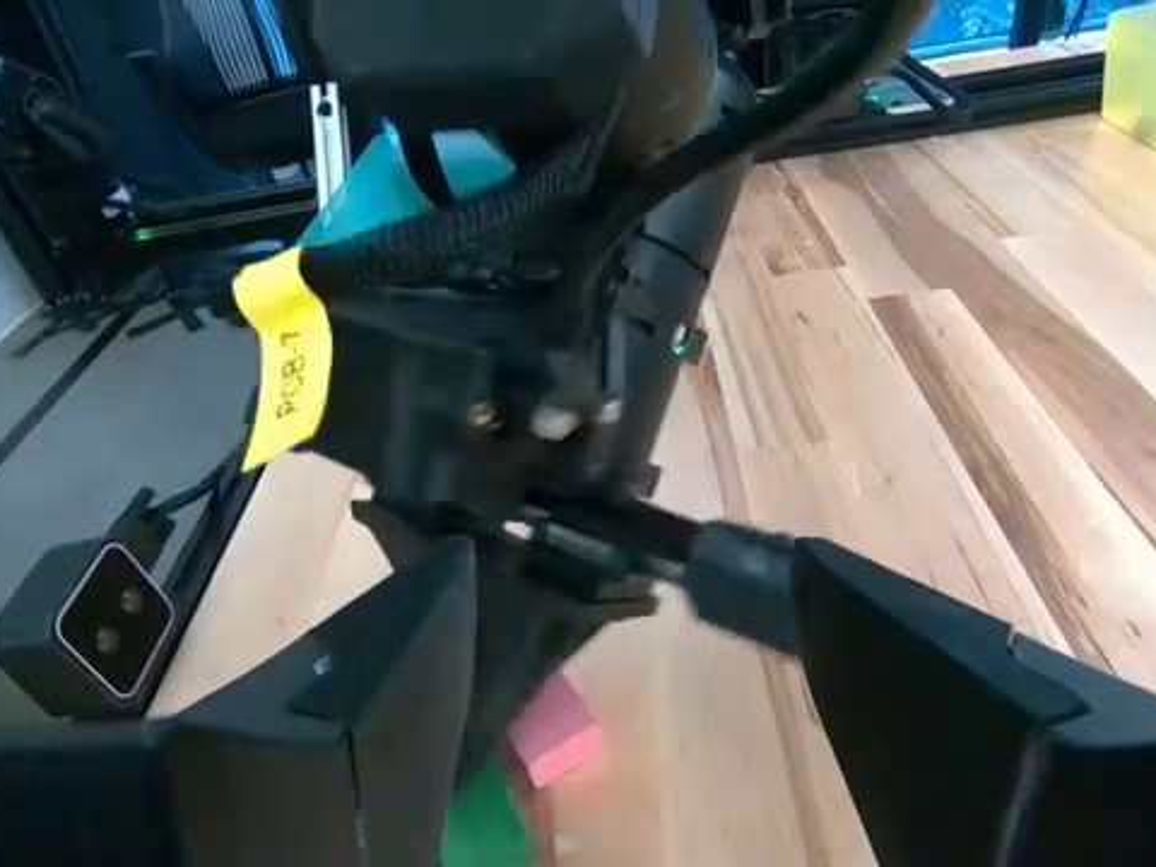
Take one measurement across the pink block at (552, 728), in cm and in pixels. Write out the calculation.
Real span ~ 2.4 cm
Edge pixels: (518, 752), (586, 707)
Apparent span = sqrt((586 - 518)**2 + (752 - 707)**2) = 82 px
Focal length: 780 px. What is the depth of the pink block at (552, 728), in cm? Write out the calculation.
Depth = focal length * real span / apparent span = 780 * 2.4 / 82 = 22.8 cm
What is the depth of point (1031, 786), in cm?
6.0
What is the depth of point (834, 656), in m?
0.092
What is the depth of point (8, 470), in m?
2.091
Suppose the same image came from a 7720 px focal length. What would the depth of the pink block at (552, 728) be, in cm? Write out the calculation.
Depth = focal length * real span / apparent span = 7720 * 2.4 / 82 = 226.0 cm
